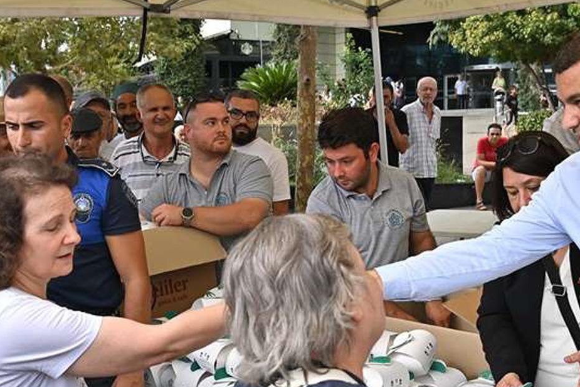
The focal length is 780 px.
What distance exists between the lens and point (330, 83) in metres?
18.4

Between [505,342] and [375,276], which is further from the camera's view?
[505,342]

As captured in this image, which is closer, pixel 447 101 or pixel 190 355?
pixel 190 355

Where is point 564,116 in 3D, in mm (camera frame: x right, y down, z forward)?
(690, -193, 1914)

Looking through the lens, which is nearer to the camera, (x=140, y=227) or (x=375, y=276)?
(x=375, y=276)

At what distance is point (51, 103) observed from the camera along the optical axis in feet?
8.98

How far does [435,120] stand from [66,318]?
27.4 ft

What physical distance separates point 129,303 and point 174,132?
2.41 metres

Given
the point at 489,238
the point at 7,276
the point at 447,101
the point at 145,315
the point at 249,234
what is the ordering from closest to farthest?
the point at 249,234 → the point at 7,276 → the point at 489,238 → the point at 145,315 → the point at 447,101

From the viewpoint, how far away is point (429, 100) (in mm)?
9444

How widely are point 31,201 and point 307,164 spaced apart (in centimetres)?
852

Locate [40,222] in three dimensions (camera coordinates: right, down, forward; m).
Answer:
(-0.56, 0.07, 1.81)

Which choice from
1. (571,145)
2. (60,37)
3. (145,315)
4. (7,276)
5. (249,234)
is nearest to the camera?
(249,234)

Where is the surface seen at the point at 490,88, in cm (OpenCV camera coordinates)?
(620, -326, 2379)

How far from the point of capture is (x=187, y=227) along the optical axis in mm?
3704

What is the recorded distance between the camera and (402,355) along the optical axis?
2343 millimetres

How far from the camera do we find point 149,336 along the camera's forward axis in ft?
5.80

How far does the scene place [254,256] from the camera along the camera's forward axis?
1.22 meters

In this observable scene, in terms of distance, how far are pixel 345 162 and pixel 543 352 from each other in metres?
1.52

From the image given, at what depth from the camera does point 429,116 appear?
953 centimetres

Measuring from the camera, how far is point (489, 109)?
19.2 m

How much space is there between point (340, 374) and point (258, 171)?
2.87 meters

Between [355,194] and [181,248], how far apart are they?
0.86m
